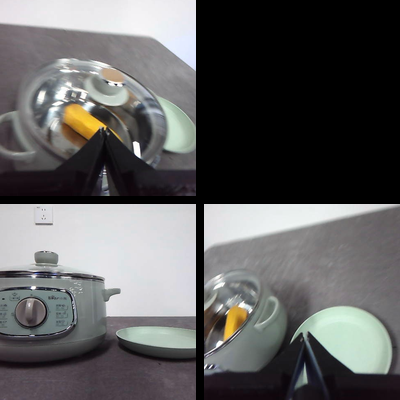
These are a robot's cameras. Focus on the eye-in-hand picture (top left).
1. how far r the fingers from the yellow-orange corn at (82, 120)
Around 22.9 centimeters, I'd say.
